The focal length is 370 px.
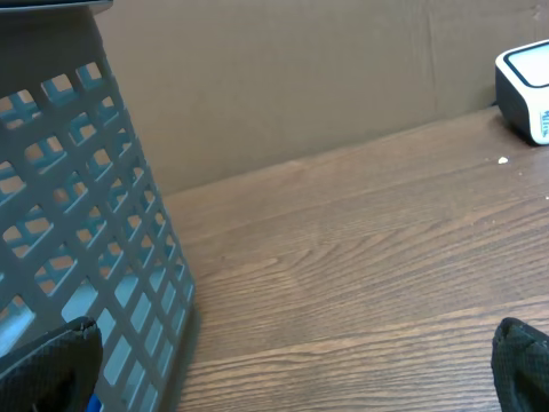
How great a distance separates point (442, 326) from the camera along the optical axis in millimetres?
272

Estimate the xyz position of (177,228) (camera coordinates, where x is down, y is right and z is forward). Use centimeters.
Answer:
(3.3, -14.1, 55.2)

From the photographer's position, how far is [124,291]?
23.8 centimetres

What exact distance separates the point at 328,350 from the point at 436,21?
1.575 feet

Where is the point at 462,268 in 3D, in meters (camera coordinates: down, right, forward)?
(0.054, 0.163, 0.312)

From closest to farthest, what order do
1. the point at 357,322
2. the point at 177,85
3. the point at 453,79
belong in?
the point at 357,322, the point at 453,79, the point at 177,85

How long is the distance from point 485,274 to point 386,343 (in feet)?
0.35

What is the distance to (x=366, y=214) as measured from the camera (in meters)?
0.43

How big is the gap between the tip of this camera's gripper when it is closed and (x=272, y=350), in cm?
22.8

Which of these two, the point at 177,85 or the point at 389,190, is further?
the point at 177,85

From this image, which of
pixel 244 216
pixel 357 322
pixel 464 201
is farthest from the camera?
pixel 244 216

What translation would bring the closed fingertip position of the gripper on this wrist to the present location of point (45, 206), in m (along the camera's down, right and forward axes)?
(-0.034, -0.112, 0.084)

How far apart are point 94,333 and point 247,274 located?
1.066 feet

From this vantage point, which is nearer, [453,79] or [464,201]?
[464,201]

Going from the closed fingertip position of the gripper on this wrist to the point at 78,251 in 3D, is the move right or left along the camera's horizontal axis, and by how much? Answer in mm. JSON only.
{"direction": "left", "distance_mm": 105}

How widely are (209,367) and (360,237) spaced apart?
0.20m

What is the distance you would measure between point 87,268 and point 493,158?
1.469 feet

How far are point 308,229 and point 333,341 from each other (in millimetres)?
167

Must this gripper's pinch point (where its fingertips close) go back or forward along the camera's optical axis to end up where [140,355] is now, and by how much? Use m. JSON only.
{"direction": "forward", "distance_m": 0.137}

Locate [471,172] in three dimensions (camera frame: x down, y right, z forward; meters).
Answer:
(-0.040, 0.235, 0.430)

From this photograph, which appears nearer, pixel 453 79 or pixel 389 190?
pixel 389 190

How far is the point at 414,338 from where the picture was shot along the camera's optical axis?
273 mm

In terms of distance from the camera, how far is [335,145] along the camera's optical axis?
2.048ft

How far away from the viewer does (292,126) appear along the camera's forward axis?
61.5 cm

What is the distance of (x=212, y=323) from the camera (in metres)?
0.36

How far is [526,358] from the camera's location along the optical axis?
2.72 inches

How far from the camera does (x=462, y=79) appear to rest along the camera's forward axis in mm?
552
